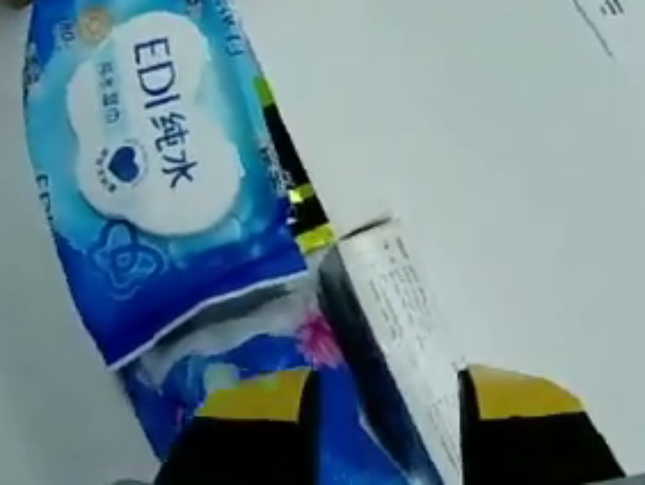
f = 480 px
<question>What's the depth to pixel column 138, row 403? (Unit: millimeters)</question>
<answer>About 188 mm.</answer>
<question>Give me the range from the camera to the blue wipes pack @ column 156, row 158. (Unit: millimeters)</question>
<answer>About 202 mm.</answer>
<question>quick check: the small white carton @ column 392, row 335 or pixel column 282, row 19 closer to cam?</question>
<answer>The small white carton @ column 392, row 335.</answer>
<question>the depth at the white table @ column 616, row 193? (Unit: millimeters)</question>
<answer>About 264 mm.</answer>
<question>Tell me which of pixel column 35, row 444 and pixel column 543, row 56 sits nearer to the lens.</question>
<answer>Pixel column 35, row 444.</answer>
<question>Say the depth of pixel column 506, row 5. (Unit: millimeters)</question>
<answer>About 280 mm.</answer>
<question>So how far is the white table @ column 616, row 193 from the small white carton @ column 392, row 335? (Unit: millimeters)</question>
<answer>About 193 mm.</answer>
